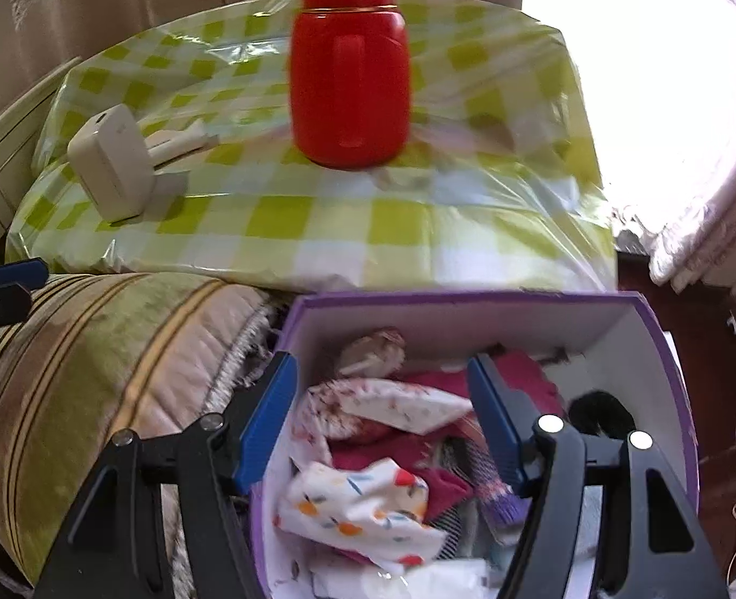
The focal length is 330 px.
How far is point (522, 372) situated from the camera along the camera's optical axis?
27.1 centimetres

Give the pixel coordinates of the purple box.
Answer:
(662,366)

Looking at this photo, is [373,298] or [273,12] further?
[273,12]

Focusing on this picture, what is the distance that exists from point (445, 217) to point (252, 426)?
0.253 m

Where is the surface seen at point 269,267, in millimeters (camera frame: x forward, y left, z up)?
(261, 80, 25)

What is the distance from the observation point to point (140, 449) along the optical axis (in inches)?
2.59

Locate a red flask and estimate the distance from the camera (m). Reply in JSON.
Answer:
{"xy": [348, 65], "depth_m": 0.227}

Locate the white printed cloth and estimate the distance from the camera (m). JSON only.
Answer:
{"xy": [367, 505], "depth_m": 0.175}

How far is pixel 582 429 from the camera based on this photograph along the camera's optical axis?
0.258m

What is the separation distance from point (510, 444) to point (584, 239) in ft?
0.880

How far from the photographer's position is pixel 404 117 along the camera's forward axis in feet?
1.023

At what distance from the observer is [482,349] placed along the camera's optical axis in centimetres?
30.5

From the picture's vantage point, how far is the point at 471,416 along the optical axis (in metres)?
0.210

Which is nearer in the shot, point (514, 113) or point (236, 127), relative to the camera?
point (514, 113)

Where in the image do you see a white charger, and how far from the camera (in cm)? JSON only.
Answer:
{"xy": [109, 172], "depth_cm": 24.3}

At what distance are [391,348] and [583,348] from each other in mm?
222

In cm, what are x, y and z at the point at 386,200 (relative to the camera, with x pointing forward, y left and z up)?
(30.0, -1.7, 9.2)

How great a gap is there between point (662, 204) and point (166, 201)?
1399 mm

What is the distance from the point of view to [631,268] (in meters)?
0.986

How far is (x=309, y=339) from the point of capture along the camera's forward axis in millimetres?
246
